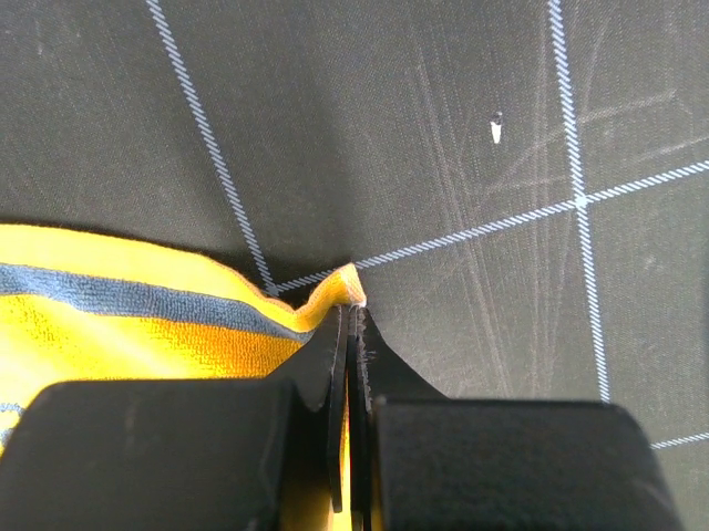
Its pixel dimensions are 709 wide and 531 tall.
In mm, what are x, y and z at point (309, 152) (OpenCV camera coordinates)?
(-14, -35, 133)

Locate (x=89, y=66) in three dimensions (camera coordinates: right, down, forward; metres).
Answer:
(-0.078, -0.058, 0.125)

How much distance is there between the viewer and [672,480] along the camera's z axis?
177 millimetres

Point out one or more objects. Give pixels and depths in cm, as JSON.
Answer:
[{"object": "towel", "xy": [133, 321], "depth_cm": 14.7}]

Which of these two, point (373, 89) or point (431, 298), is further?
point (431, 298)

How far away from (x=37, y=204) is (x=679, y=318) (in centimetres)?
22.2

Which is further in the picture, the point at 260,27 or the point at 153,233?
the point at 153,233

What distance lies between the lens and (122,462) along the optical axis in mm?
30

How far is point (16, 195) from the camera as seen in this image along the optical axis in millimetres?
140

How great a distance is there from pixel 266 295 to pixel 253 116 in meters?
0.059

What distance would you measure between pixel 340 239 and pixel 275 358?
4.8cm

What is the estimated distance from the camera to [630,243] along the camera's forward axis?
14.1cm

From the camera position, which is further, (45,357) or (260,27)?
(45,357)

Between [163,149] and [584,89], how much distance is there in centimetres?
12.7

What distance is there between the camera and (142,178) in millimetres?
137

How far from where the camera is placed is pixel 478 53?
12.1 cm

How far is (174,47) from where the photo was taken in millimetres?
123

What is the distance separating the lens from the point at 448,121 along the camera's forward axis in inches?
5.05
